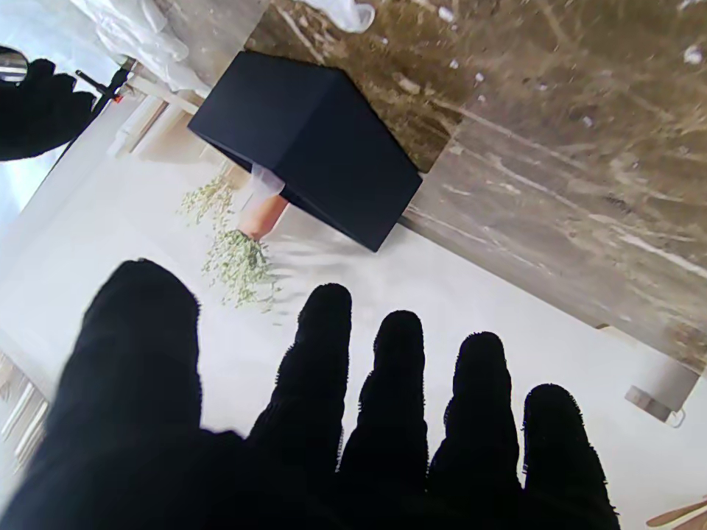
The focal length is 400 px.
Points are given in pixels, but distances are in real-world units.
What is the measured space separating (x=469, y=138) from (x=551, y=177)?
4.9cm

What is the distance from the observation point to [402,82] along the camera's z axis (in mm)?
215

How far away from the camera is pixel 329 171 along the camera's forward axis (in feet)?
0.878

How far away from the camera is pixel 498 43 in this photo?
0.147 metres

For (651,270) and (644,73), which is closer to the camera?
(644,73)

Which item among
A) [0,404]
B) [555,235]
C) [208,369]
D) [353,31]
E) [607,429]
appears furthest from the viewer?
[0,404]

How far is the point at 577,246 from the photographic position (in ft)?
0.911

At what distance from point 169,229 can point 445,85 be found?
2.503ft

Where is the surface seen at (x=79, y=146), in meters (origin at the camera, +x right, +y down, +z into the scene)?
(-0.720, -0.313, 1.066)

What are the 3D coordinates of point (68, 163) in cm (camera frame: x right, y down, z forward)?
(-74.9, -26.7, 106.2)

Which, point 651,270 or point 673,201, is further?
point 651,270

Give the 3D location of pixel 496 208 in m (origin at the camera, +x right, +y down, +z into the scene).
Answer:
(0.110, -0.043, 0.307)

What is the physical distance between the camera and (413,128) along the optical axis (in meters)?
0.260

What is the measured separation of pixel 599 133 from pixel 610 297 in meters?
0.233

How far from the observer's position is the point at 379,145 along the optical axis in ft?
0.951

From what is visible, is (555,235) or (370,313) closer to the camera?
(555,235)

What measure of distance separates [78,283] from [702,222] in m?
1.039

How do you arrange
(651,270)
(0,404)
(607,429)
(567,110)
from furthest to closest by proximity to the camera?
(0,404), (607,429), (651,270), (567,110)

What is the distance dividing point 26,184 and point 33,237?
1.002m

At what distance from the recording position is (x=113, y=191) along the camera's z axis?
3.084 feet

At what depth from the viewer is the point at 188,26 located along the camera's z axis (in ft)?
1.096

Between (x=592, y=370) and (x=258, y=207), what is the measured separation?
58.6cm

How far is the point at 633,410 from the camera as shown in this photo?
1.532 feet
